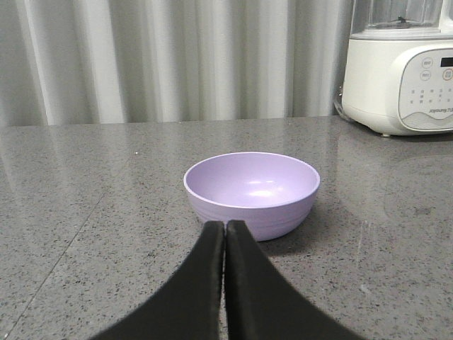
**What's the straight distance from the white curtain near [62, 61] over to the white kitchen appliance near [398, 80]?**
66.3cm

